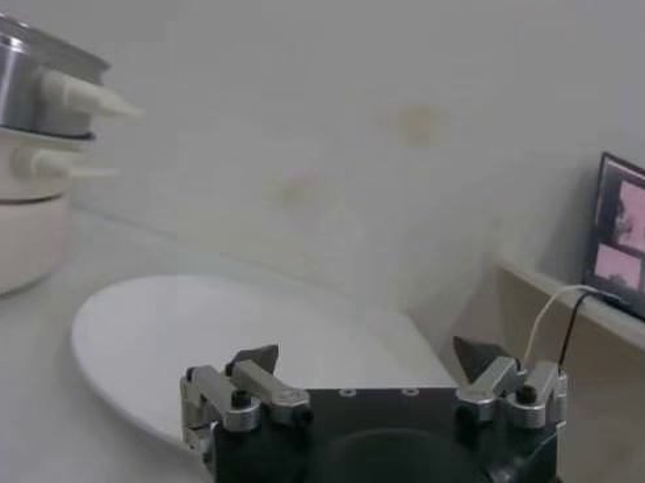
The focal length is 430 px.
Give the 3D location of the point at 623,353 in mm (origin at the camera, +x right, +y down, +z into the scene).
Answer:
(601, 224, 818)

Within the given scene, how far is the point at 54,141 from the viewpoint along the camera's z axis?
0.366 metres

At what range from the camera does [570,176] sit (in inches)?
30.58

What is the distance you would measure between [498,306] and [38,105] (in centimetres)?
76.7

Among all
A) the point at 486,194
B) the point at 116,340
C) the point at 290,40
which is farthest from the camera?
the point at 486,194

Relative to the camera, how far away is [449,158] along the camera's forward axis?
0.750 metres

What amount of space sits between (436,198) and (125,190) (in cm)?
52.4

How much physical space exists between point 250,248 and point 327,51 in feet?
1.139

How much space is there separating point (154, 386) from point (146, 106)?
50.5 centimetres

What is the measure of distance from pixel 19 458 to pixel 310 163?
22.31 inches

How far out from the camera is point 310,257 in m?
0.769

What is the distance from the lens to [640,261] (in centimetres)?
73.7

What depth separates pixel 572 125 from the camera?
0.756m

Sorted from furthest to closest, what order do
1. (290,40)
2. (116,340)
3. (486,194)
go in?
(486,194) → (290,40) → (116,340)

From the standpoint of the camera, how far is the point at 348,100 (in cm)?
71.4

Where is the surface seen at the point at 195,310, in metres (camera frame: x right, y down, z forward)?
(-0.138, 0.075, 0.480)

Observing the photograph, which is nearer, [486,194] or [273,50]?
[273,50]

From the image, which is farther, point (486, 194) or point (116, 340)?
point (486, 194)

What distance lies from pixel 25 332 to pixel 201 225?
39.6cm

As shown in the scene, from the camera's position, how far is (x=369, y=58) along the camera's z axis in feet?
2.304

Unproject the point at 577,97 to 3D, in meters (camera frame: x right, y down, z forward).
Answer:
(0.455, -0.257, 0.745)

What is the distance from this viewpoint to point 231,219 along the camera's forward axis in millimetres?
742

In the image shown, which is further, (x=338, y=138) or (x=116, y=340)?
(x=338, y=138)
